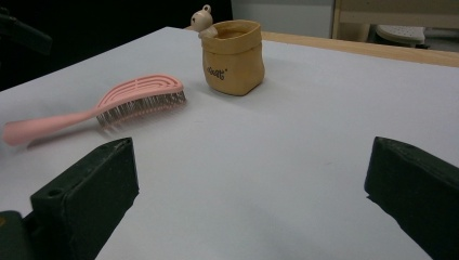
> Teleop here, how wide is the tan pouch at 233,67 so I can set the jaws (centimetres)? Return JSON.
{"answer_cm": 7.7}
